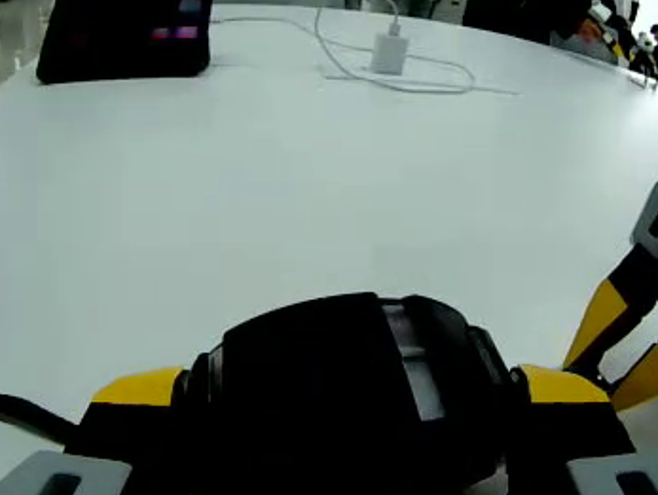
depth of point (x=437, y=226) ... 26.1 cm
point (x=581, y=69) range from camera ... 90.2 cm
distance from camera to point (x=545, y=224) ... 27.5 cm
